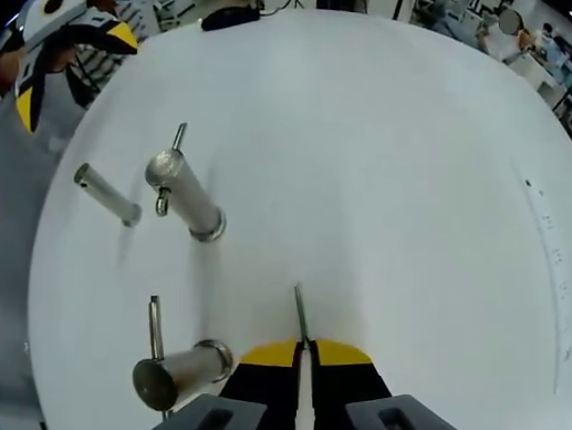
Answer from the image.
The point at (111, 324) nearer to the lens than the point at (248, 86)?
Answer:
Yes
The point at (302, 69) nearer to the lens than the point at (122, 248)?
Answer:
No
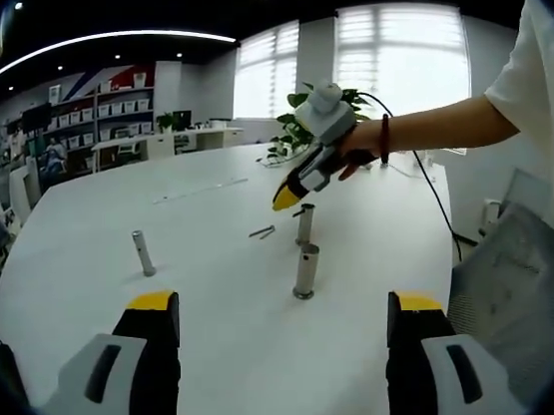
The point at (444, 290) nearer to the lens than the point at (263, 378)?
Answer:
No
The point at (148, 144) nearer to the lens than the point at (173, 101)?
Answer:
Yes
